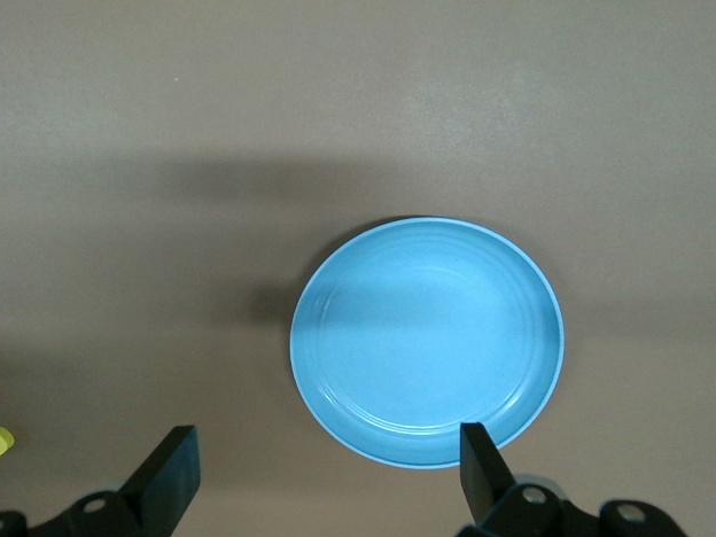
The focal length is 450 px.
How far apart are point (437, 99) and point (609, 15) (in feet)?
0.390

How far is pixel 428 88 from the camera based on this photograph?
0.297m

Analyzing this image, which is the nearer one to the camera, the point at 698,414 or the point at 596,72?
the point at 596,72

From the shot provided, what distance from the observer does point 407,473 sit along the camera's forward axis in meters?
0.376

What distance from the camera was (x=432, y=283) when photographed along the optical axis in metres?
0.327

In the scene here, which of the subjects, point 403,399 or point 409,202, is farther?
point 403,399

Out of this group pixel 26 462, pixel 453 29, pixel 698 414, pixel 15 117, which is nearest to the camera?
pixel 453 29

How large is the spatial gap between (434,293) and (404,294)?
0.072ft

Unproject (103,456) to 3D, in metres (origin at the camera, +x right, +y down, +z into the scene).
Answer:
(-0.223, 0.165, 0.386)

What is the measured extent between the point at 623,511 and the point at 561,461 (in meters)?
0.312

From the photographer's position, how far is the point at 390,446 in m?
0.351

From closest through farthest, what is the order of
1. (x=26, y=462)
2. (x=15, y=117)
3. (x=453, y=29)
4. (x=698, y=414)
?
1. (x=453, y=29)
2. (x=15, y=117)
3. (x=698, y=414)
4. (x=26, y=462)

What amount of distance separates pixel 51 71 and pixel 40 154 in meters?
0.058

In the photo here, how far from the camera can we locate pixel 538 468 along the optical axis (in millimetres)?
368

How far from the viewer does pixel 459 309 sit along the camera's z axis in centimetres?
33.1

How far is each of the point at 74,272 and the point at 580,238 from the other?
38.3 centimetres

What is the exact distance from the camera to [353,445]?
34.3cm

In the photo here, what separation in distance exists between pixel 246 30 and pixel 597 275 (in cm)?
30.1

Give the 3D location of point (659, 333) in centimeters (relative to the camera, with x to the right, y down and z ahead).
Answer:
(22.9, 4.9, 33.3)

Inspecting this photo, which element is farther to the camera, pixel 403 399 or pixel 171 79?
pixel 403 399

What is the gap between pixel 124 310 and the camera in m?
0.349

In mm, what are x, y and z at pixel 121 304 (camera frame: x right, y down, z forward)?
(-187, 29, 348)

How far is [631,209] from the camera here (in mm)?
311
